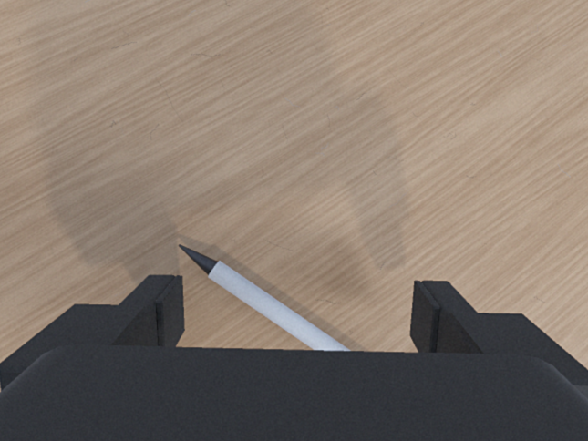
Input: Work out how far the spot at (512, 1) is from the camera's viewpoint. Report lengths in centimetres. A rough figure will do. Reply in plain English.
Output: From the viewpoint of this photo, the spot at (512, 1) is 22 centimetres away.
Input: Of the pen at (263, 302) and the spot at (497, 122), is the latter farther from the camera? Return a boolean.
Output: True
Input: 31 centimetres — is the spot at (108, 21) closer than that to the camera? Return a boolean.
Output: True
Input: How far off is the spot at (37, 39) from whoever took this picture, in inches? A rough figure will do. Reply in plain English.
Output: The distance from the camera to the spot at (37, 39) is 7 inches.
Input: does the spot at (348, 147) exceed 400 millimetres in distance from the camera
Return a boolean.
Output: False
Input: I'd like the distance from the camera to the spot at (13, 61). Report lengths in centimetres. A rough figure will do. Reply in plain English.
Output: The depth of the spot at (13, 61) is 18 centimetres.
